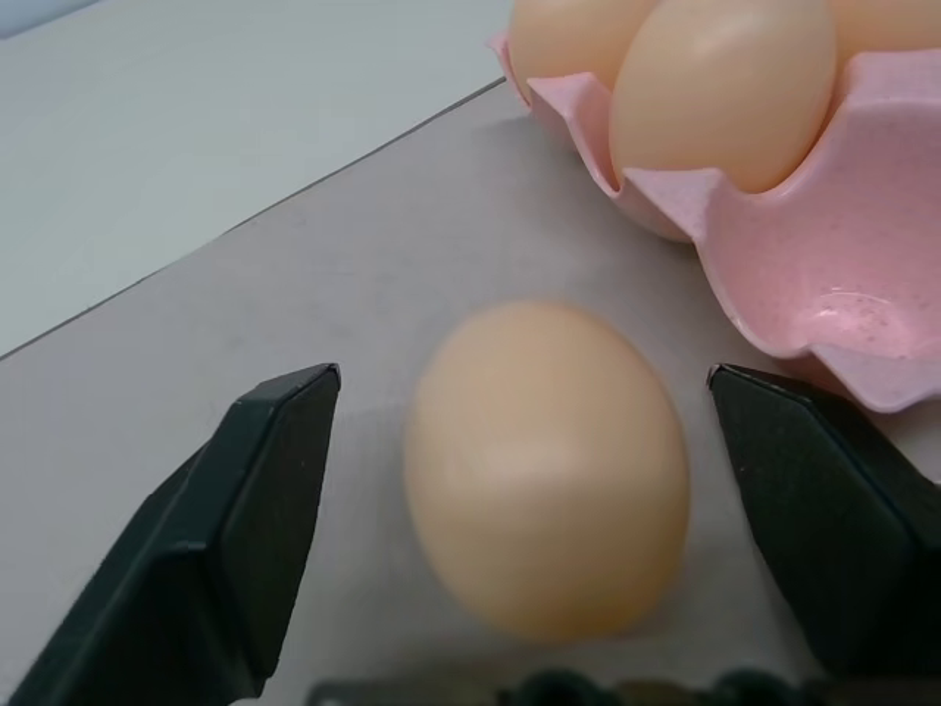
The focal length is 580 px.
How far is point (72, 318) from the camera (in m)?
0.16
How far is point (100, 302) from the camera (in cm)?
15.8
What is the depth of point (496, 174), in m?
0.15
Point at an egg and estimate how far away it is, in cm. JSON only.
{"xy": [547, 474], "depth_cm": 7.2}
